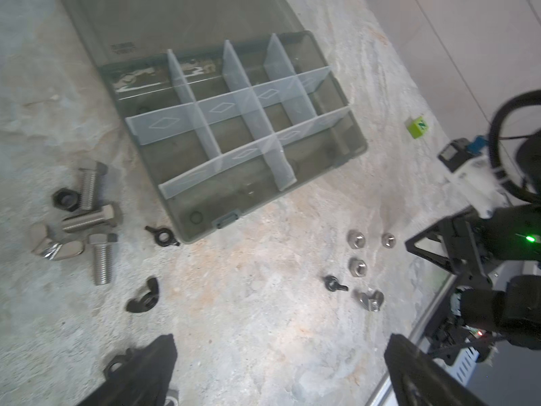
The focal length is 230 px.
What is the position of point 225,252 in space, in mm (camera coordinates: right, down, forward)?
(-58, 61, 296)

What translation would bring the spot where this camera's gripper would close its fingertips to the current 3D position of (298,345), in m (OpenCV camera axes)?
(0.035, 0.124, 0.205)

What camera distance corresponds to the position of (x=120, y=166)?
28.4cm

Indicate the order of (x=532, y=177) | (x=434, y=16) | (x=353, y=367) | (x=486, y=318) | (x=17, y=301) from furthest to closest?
(x=434, y=16)
(x=486, y=318)
(x=353, y=367)
(x=17, y=301)
(x=532, y=177)

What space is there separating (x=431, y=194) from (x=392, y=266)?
18.7cm

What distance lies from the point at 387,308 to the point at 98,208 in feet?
1.394

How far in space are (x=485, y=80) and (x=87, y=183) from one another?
0.748 m

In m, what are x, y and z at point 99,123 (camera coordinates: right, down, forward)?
(-0.204, -0.088, 0.287)

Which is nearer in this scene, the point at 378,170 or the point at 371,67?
the point at 378,170

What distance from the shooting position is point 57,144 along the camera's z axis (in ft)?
0.883

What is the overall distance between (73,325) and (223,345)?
15.4cm

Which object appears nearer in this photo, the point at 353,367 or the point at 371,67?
the point at 353,367

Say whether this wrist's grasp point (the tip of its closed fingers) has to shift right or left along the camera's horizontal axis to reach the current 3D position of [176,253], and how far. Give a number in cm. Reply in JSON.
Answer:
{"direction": "left", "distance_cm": 11.7}

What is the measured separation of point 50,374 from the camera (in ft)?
0.716

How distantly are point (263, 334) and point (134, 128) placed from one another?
0.896ft

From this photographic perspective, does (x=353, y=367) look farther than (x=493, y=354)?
No

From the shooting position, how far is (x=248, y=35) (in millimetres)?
390

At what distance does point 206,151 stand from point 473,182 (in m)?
0.339

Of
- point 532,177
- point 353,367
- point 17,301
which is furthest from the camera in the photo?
point 353,367

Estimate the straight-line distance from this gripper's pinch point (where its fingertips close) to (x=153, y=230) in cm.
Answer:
22.3

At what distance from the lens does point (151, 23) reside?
338mm

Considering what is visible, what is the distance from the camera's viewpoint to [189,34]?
0.354 metres

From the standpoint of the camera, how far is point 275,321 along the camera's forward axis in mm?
294

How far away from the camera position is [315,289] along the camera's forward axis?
12.71 inches

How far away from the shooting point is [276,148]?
297 millimetres

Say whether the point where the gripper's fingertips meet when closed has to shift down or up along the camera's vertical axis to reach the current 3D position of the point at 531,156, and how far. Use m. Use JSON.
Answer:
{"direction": "up", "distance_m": 0.092}

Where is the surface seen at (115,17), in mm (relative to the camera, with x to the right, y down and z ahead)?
(-204, -229, 324)
